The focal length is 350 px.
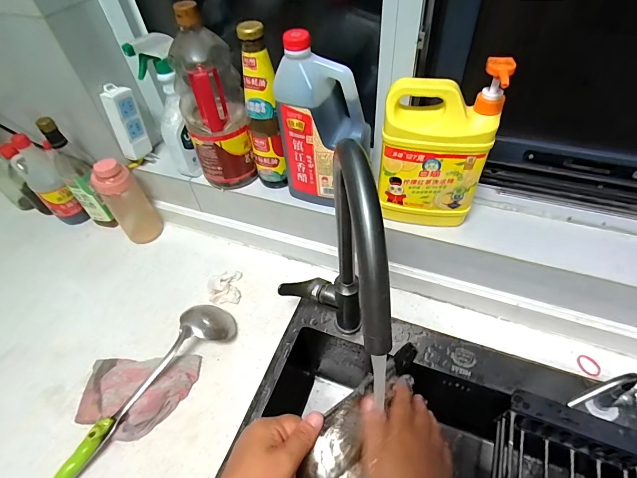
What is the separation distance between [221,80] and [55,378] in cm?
56.0

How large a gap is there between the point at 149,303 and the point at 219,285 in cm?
13.8

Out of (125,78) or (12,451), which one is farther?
(125,78)

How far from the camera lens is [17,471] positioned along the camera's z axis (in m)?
0.502

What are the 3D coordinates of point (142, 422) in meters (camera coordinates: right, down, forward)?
(-0.257, 0.270, 0.515)

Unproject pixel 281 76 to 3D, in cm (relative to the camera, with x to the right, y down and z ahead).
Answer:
(-5.1, -22.7, 49.3)

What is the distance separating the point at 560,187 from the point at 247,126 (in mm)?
533

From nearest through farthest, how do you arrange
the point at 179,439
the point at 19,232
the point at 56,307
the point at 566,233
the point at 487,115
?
1. the point at 487,115
2. the point at 179,439
3. the point at 566,233
4. the point at 56,307
5. the point at 19,232

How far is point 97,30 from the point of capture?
0.649m

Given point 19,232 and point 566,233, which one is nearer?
point 566,233

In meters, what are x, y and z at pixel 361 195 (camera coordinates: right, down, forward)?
(0.031, -0.032, 0.255)

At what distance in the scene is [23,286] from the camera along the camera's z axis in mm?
708

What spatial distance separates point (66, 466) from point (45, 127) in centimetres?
56.8

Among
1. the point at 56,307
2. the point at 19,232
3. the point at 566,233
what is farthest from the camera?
the point at 19,232

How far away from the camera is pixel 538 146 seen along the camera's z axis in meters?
0.574

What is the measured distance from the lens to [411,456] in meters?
0.315

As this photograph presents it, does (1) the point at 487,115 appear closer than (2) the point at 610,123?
Yes

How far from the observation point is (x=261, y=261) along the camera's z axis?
0.728m

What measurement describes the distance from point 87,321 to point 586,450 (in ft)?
2.821

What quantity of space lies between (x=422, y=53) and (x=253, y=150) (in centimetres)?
30.6

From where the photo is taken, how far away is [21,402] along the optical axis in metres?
0.566

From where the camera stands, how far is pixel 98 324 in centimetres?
64.3

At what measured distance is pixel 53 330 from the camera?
64.1 cm
